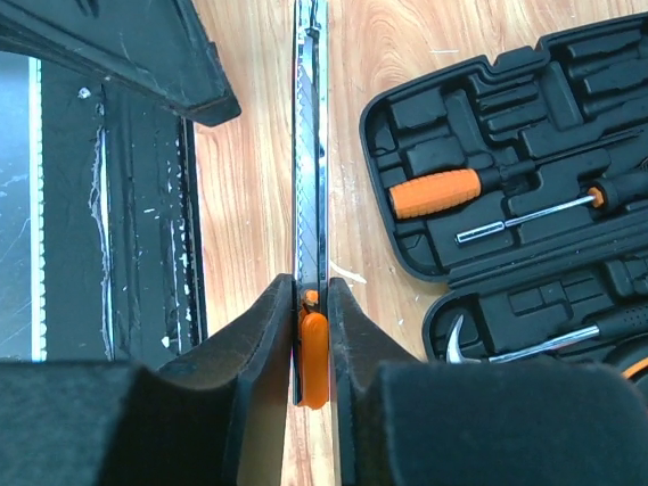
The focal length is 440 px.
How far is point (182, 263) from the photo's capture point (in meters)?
0.351

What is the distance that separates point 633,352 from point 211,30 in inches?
15.93

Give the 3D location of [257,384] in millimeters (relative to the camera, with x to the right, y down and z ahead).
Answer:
(-11, 24, 76)

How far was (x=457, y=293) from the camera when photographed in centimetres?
29.6

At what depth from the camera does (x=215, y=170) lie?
358mm

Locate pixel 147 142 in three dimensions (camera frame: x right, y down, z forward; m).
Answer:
(-0.146, -0.083, 0.365)

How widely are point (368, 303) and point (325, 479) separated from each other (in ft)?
0.424

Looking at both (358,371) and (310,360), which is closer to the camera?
(358,371)

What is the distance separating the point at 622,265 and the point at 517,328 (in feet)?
0.280

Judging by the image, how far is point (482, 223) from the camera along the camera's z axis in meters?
0.316

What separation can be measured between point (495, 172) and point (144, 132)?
11.03 inches

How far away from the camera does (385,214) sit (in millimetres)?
308

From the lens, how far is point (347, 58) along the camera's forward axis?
1.180 ft

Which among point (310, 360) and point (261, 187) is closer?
point (310, 360)

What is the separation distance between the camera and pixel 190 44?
0.112 meters

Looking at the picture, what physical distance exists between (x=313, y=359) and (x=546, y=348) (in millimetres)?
229

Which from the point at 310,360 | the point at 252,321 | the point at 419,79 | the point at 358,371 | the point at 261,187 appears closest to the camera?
the point at 358,371

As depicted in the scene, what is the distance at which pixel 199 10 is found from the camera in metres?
0.379

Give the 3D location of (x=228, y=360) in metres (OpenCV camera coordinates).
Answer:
(-0.017, 0.021, 0.080)

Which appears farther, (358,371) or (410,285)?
(410,285)

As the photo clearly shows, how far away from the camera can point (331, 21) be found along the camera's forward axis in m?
0.365

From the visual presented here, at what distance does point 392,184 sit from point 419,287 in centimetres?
7.9

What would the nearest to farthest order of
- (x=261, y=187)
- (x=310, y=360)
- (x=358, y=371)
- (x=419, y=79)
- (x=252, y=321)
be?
(x=358, y=371)
(x=252, y=321)
(x=310, y=360)
(x=419, y=79)
(x=261, y=187)
